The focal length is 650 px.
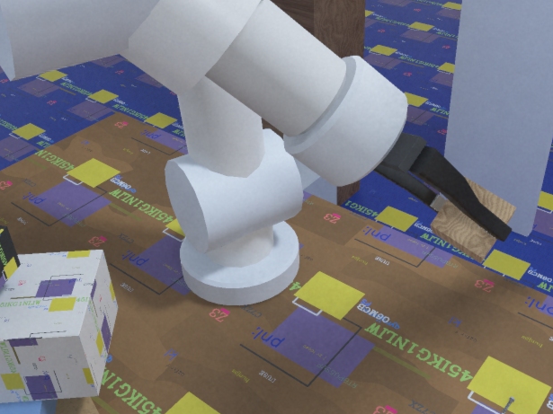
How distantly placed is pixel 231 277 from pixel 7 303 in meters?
0.247

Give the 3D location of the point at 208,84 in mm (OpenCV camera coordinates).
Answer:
(-66, -118, 632)

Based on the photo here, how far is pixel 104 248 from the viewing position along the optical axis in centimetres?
85.1

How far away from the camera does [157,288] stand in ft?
2.577

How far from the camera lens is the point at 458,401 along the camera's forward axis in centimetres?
63.6

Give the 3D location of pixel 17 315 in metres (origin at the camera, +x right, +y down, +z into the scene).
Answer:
(-0.217, 0.091, 0.562)

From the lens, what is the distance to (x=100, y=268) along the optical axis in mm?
615

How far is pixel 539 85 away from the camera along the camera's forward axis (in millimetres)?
1596

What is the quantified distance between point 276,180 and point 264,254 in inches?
4.11

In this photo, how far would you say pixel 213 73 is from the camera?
1.049 feet

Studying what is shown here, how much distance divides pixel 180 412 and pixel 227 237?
181 millimetres

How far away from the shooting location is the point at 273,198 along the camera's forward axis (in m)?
0.707

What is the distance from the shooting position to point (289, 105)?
0.325m

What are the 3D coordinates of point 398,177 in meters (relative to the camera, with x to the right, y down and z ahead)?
(0.078, -0.019, 0.413)

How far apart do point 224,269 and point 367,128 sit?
45.3cm

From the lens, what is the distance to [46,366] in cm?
56.2
